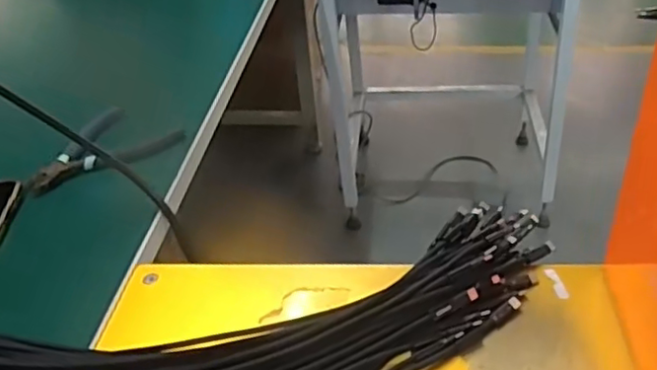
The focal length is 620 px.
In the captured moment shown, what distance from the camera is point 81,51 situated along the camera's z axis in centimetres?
169.2

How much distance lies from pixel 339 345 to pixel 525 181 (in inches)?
51.14

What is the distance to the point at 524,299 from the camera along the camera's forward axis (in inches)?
16.27

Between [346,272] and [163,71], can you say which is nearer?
[346,272]

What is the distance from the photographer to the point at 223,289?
456 mm

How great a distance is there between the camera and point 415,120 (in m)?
1.824

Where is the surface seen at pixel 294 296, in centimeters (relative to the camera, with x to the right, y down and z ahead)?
(-2.1, 7.7, 44.1)

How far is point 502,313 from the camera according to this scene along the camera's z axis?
15.87 inches

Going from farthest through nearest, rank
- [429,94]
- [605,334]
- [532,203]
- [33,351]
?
[429,94] → [532,203] → [33,351] → [605,334]

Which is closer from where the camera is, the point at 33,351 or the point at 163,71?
the point at 33,351

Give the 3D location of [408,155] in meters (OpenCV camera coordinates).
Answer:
(0.248, -0.089, 1.866)

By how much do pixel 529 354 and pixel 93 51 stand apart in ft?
5.046

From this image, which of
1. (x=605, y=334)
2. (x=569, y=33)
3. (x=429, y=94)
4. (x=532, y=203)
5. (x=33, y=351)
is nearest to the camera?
(x=605, y=334)

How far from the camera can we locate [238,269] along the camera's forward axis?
18.35 inches

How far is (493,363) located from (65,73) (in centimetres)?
158.3

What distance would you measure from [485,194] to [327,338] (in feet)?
4.401

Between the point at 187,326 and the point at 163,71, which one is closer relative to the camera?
the point at 187,326

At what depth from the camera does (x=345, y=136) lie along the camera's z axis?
142.5cm

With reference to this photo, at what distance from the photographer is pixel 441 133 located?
1832mm

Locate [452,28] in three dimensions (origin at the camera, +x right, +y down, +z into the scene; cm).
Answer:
(55.1, -69.4, 269.5)

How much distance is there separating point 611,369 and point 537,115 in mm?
1367

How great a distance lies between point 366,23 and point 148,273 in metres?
2.470

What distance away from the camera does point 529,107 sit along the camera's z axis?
165.9 centimetres
